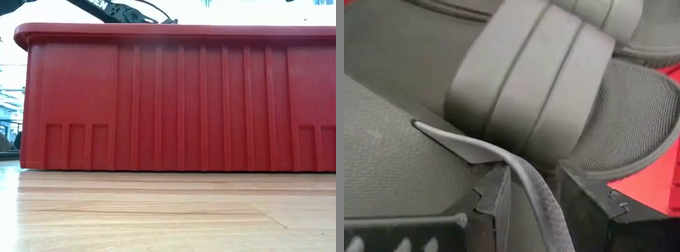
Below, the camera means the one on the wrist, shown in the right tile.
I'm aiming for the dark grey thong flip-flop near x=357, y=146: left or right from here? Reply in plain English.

Aligning the TCP with the dark grey thong flip-flop near x=357, y=146 requires a shift to the left.

